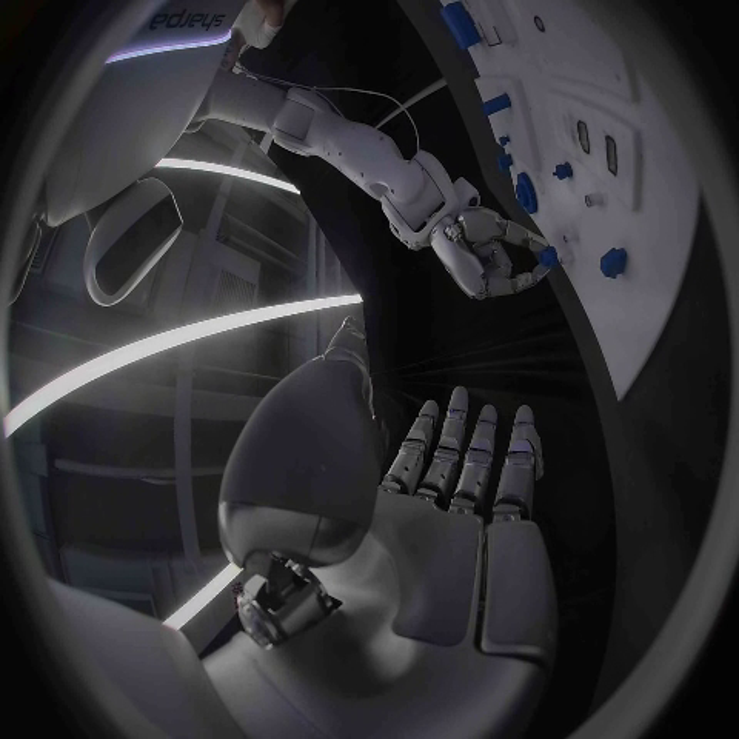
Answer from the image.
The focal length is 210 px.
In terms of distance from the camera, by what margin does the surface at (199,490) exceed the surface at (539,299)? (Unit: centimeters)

53 cm

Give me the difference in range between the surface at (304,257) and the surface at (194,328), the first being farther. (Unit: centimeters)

187 cm

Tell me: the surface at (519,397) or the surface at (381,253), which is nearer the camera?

The surface at (519,397)

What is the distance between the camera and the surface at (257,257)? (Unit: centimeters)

227 cm

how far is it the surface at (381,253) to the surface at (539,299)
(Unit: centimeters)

106 cm

